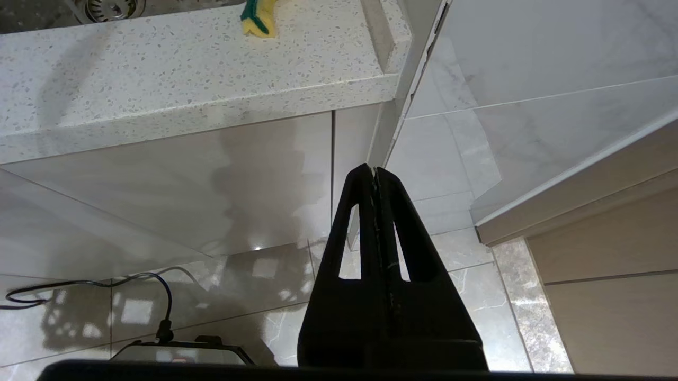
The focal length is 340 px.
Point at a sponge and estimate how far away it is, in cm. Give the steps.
Pixel: (257, 19)
Opposite edges: (241, 19), (274, 19)
Apparent size = 274 - 241 = 33 px
Actual size ≈ 2.8 cm
Distance from the camera = focal length * actual size / apparent size = 340 * 2.8 / 33 = 28.8 cm
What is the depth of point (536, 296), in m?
1.096
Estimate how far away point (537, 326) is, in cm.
107.5
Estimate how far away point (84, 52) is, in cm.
28.9
